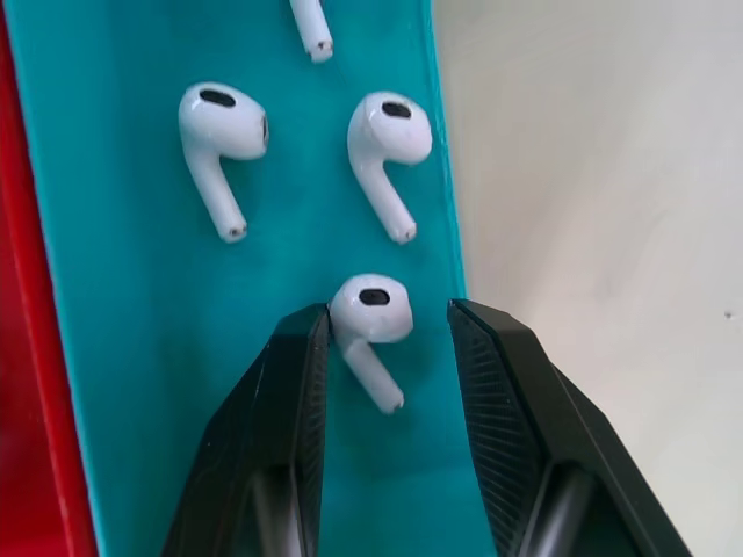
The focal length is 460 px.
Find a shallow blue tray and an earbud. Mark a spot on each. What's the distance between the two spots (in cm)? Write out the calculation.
Shallow blue tray: pixel (168, 310), depth ≈ 9.9 cm
Earbud: pixel (223, 122), depth ≈ 9.4 cm
Gap across the image ≈ 4.1 cm
Depth gap = 9.9 - 9.4 = 0.5 cm
Total distance = sqrt(gap across the image^2 + depth gap^2) = sqrt(4.1^2 + 0.5^2) = 4.1 cm
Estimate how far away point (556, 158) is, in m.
0.125
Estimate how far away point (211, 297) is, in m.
0.101
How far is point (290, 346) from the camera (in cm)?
7.5
